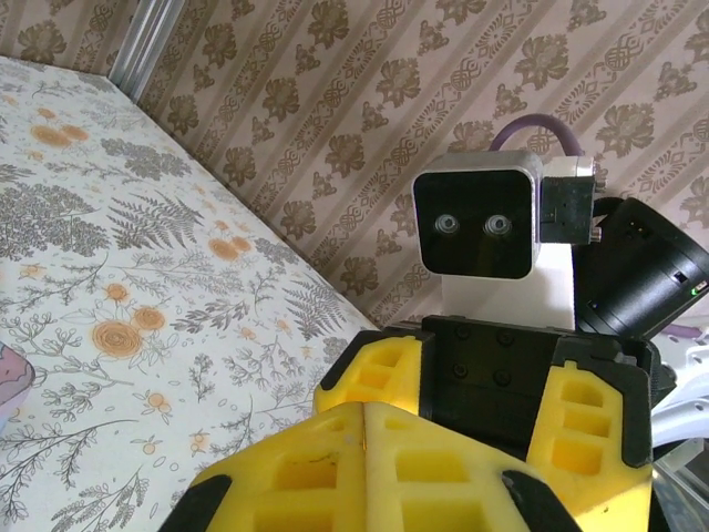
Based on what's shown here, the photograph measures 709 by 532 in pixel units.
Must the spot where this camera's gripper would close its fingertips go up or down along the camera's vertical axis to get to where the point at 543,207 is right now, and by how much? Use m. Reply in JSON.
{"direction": "up", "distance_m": 0.054}

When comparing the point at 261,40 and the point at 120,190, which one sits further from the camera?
the point at 261,40

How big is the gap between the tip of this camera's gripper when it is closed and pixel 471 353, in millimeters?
84

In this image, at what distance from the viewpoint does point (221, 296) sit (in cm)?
49.2

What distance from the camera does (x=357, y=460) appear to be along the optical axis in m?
0.067

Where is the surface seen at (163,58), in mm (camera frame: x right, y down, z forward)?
(-341, -364, 747)

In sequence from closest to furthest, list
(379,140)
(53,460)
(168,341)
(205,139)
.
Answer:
(53,460), (168,341), (379,140), (205,139)

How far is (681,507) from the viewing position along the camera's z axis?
650 mm

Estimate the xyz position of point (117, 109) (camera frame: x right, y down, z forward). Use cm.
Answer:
(-37.6, -24.6, 66.9)

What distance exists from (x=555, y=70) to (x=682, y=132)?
177 mm

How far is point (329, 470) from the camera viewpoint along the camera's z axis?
0.071 m

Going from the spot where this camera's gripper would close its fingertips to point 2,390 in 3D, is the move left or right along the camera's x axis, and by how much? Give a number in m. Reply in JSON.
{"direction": "left", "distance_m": 0.181}

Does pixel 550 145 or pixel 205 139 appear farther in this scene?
pixel 205 139

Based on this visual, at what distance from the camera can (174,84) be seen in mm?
752

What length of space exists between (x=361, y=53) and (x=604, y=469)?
65.5 centimetres

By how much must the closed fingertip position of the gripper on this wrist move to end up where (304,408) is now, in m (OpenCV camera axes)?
(-0.058, 0.112, 0.351)

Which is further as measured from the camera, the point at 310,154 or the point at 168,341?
the point at 310,154

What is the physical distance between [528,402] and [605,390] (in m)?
0.039

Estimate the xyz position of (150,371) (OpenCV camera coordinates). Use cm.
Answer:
(-17.6, 8.9, 36.3)

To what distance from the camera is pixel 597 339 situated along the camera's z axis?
5.89 inches

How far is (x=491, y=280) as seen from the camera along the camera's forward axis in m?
0.178

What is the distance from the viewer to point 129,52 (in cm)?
72.7

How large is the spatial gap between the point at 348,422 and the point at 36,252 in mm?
413

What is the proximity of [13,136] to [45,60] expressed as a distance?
253mm

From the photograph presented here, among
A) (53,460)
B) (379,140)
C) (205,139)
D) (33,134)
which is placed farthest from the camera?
(205,139)

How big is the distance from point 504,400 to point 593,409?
4.8 cm

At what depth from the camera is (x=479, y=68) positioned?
0.595 metres
